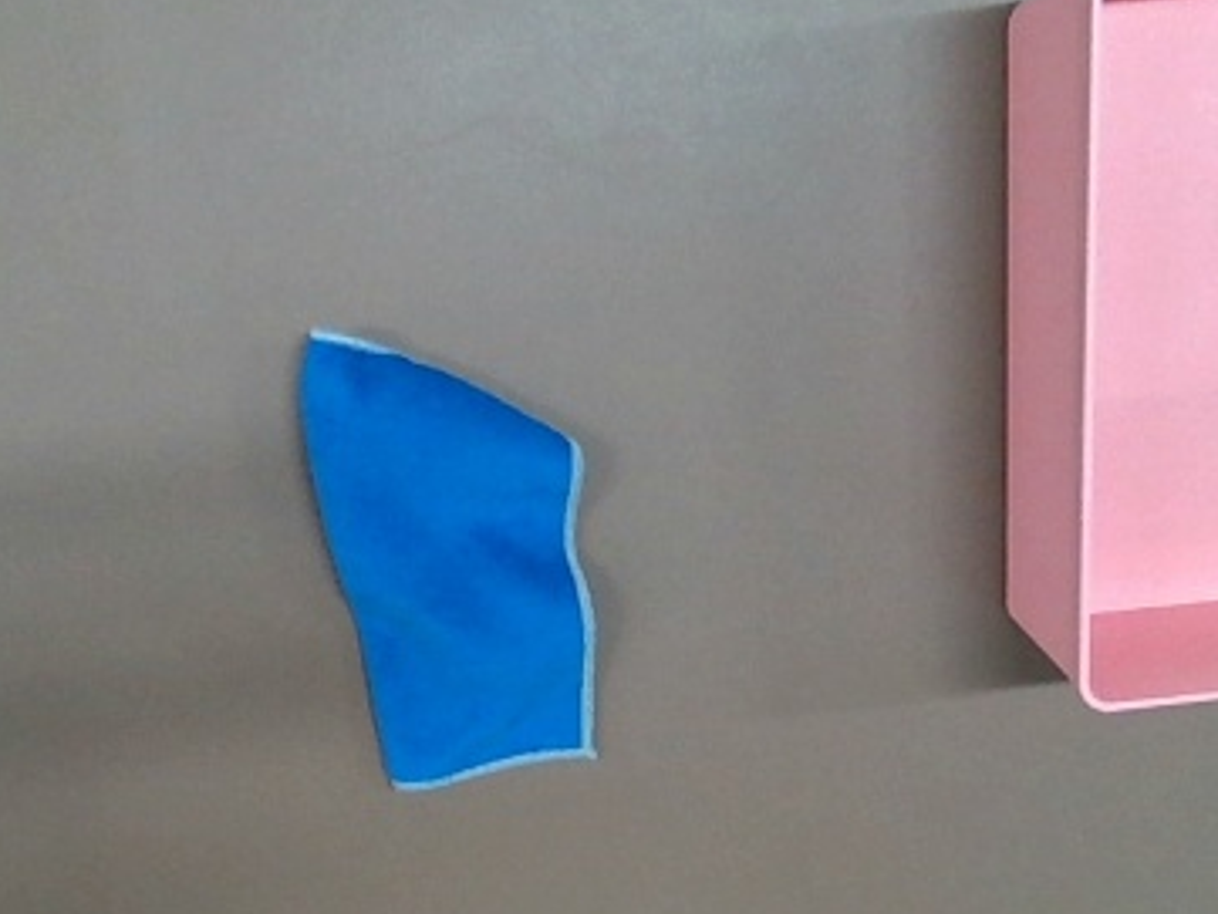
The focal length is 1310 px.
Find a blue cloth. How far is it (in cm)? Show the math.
Pixel: (450, 494)
Opposite edges: (427, 367), (504, 767)
Apparent span = √((504 − 427)² + (767 − 367)²) = 407 px
True span ≈ 21.2 cm
Depth = focal length × true span / apparent span = 1310 × 21.2 / 407 = 68.2 cm
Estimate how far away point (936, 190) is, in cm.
61.3
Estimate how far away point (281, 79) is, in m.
0.595
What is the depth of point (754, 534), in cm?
65.5
